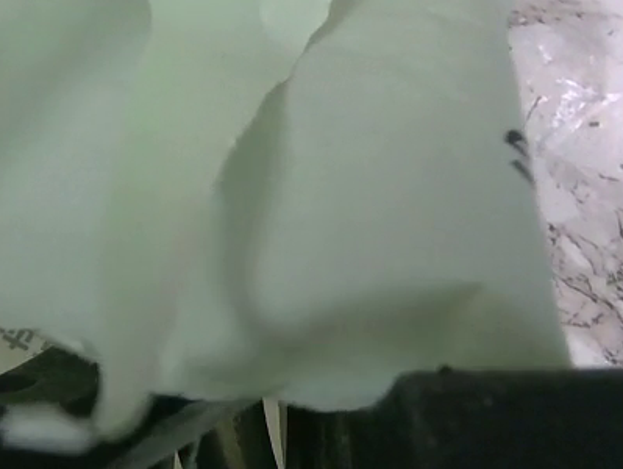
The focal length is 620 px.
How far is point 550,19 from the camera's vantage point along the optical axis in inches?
10.68

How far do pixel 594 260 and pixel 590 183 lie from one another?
36 mm

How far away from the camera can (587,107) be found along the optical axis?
0.914 feet

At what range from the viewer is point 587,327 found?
0.306 metres

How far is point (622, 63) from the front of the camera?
271mm

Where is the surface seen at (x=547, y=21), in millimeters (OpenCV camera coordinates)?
(103, -94, 271)

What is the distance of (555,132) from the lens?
28.4cm

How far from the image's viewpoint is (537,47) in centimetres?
27.6

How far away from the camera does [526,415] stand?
0.035 metres

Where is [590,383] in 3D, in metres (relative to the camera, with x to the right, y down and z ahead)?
(0.015, 0.008, 0.036)

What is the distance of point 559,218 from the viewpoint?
29.4 cm

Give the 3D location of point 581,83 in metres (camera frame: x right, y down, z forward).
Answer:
(0.119, -0.067, 0.276)

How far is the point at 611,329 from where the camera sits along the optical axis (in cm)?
30.4

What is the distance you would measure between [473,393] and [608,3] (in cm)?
28.0
